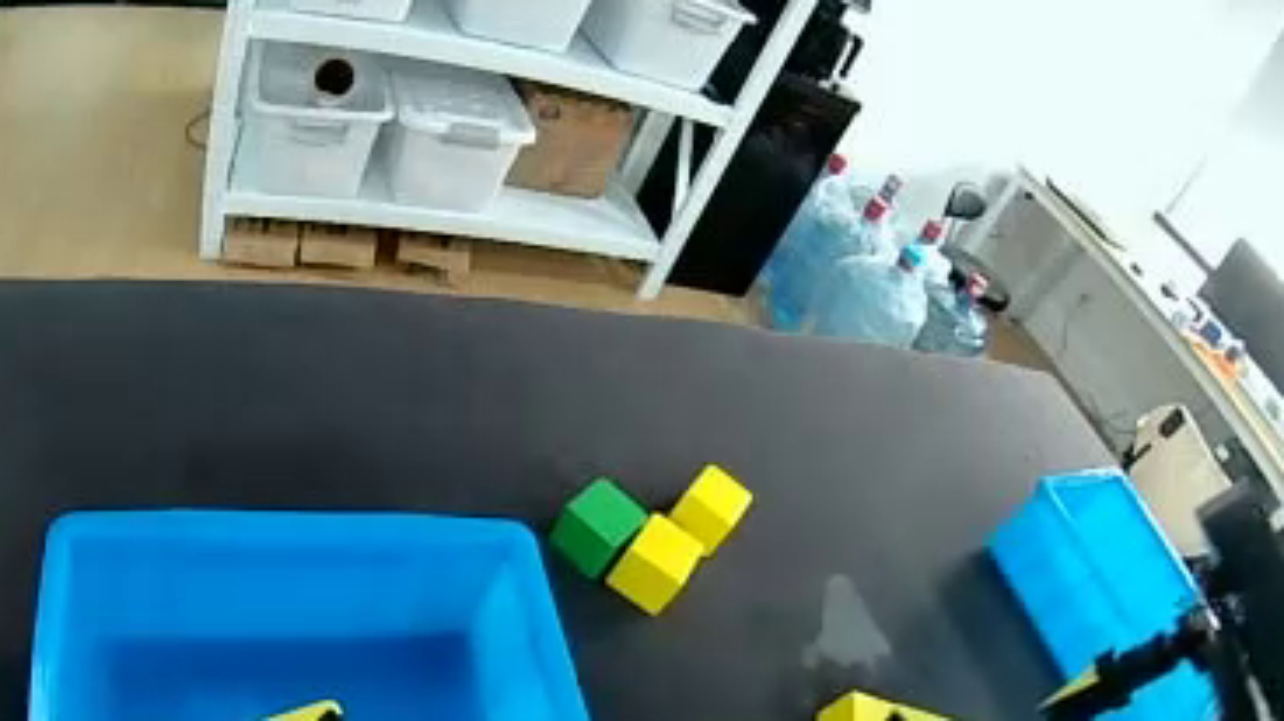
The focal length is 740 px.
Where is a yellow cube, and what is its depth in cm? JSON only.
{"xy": [659, 558], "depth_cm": 33.5}
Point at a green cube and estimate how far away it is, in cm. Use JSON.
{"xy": [603, 519], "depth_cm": 33.9}
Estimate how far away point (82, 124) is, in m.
1.494
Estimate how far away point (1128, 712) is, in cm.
38.7
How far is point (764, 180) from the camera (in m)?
1.813
